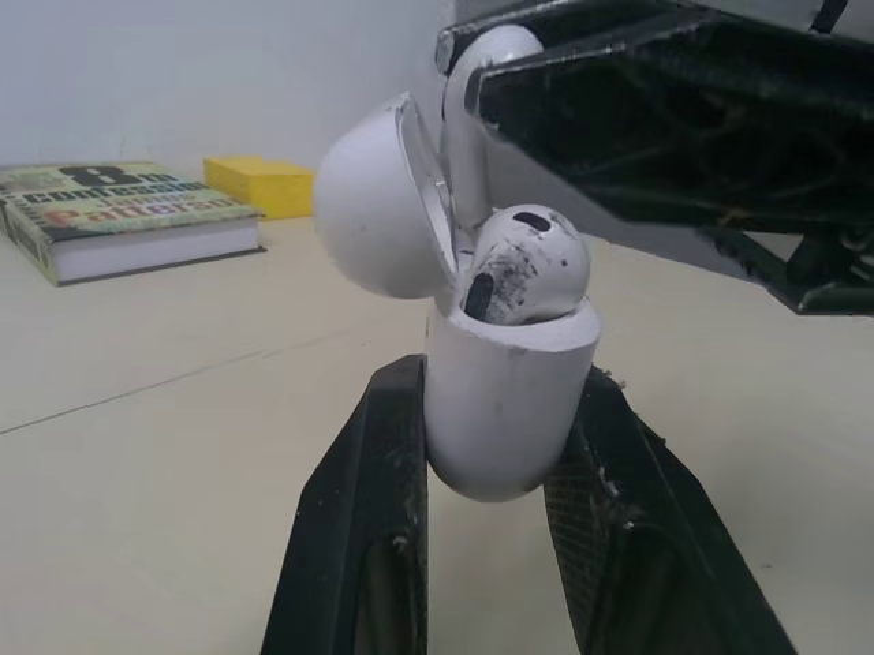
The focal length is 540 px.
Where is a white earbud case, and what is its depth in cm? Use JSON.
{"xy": [503, 401], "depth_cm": 6.2}
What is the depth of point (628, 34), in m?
0.060
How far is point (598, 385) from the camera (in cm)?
7.6
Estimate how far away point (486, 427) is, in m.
0.064
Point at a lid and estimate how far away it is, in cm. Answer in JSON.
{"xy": [376, 204], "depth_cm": 5.8}
